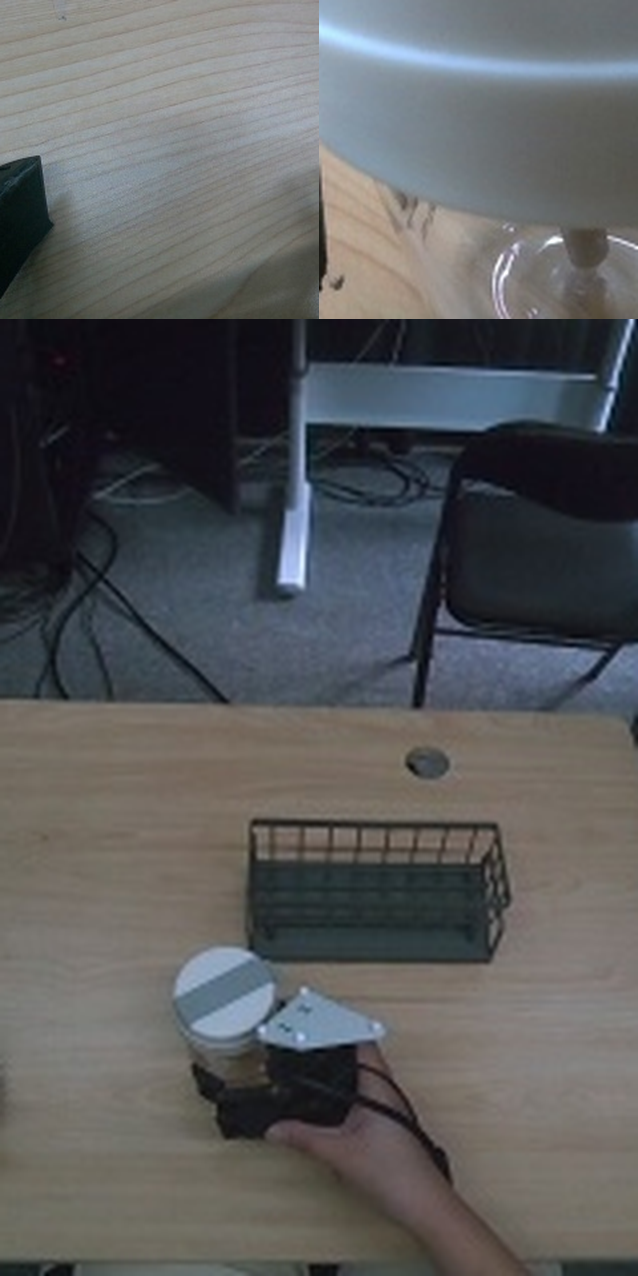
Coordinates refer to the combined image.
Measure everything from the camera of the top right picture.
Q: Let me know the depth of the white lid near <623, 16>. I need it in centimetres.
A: Approximately 4.0 centimetres
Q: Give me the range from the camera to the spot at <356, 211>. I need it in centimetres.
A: Approximately 16.7 centimetres
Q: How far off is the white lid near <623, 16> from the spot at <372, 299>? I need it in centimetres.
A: Approximately 12.2 centimetres
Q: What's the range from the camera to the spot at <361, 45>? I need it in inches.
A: Approximately 1.8 inches
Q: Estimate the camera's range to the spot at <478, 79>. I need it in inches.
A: Approximately 1.7 inches
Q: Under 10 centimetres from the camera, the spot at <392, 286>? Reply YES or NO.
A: NO
